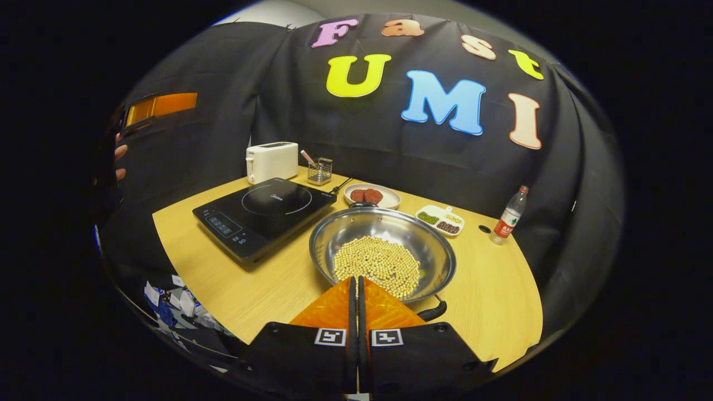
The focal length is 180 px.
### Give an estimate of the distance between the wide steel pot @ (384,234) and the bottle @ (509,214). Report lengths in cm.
~41.3 cm

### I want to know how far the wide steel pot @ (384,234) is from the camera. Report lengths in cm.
~40.5 cm

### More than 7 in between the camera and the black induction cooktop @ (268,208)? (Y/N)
Y

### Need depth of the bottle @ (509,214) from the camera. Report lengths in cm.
~40.7 cm

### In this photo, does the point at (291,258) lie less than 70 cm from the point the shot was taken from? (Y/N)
Y

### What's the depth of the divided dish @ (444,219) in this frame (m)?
~0.558 m

